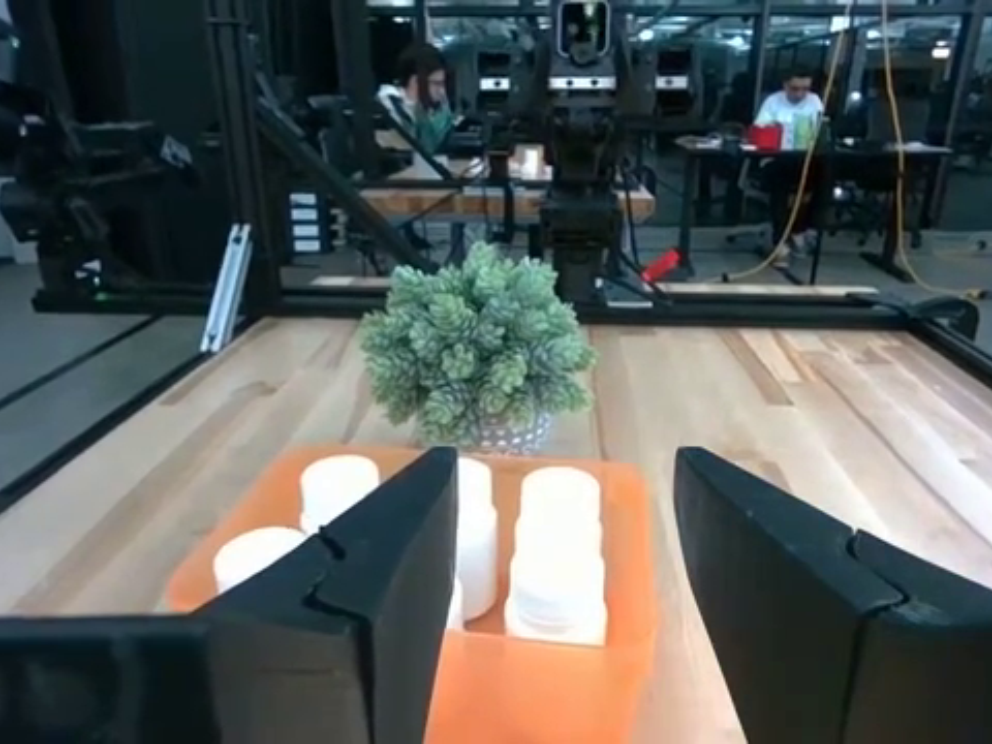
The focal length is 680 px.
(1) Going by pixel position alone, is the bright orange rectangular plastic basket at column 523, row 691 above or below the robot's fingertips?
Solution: below
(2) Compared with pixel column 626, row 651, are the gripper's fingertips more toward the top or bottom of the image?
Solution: top
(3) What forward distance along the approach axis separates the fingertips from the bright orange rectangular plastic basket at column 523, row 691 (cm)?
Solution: approximately 8.4 centimeters
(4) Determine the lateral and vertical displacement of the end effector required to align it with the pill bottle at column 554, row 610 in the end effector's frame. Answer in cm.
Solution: 0.3 centimeters to the right / 10.7 centimeters down
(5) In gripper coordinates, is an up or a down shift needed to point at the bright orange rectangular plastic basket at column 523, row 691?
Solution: down
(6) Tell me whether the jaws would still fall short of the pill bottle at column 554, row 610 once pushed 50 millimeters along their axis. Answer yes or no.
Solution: yes
